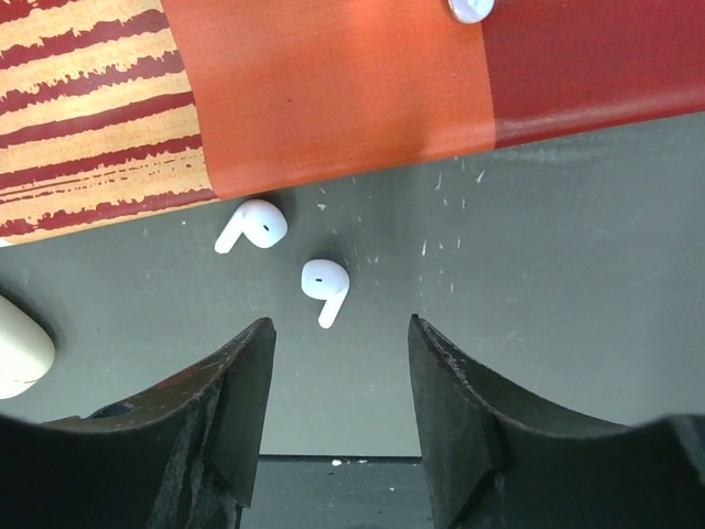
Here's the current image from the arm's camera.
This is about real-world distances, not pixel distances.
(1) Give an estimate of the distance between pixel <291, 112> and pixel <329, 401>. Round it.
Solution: Just about 5 inches.
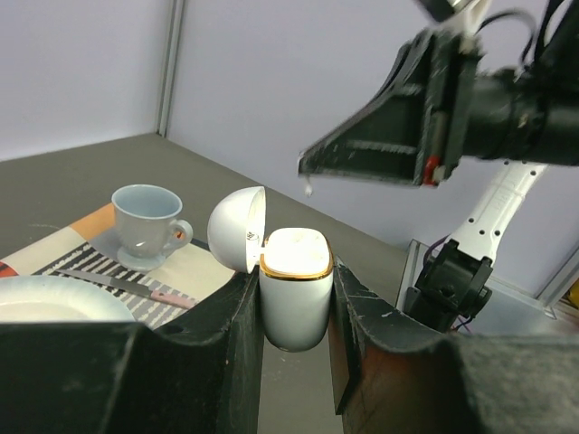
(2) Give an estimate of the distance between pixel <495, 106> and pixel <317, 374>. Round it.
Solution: Just about 14 inches.
